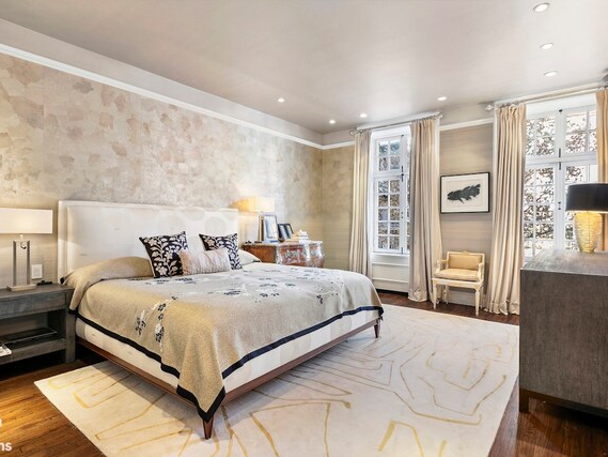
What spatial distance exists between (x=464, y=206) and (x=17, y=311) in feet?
17.5

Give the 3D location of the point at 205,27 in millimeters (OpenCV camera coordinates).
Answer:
(-875, -1788, 3024)

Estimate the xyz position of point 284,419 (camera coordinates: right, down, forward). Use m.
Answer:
(-0.12, 1.16, 2.07)

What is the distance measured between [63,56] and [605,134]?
19.3 feet

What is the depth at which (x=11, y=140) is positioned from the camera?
3.00m

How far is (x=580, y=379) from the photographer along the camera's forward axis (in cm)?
194

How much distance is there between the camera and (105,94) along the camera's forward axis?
3596 millimetres

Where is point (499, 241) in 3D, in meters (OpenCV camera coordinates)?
(2.70, 0.18, 4.67)

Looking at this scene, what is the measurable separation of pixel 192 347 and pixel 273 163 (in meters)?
4.08

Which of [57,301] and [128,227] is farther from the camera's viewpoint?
[128,227]

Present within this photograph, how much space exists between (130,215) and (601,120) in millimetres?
5447

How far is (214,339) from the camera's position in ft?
6.23

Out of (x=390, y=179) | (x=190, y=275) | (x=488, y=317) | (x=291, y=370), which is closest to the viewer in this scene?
(x=291, y=370)

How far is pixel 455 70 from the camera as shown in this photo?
3.83 m

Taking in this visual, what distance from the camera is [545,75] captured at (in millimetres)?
3947

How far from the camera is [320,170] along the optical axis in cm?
664

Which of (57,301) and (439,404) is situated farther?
(57,301)

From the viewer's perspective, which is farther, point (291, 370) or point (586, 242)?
point (586, 242)

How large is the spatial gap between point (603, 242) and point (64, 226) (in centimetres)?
572

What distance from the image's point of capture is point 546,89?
4.34 metres

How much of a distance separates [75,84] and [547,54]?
15.7ft

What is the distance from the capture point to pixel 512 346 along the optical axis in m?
3.33

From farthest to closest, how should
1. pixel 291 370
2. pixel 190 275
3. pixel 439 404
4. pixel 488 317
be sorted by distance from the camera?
pixel 488 317 → pixel 190 275 → pixel 291 370 → pixel 439 404
